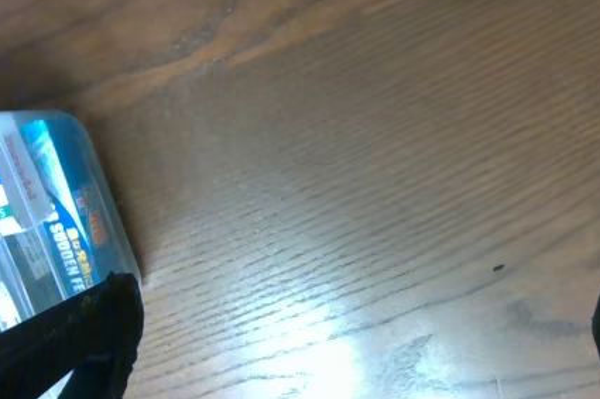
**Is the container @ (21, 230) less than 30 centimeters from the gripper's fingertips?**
Yes

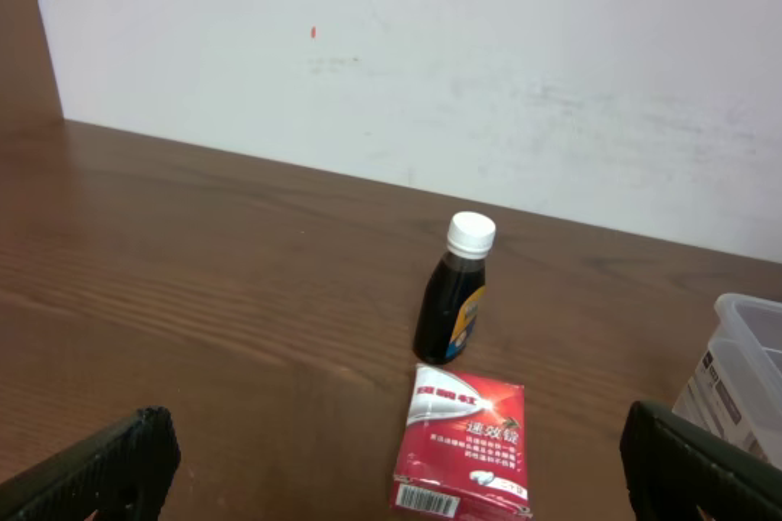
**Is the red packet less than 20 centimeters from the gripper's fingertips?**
Yes

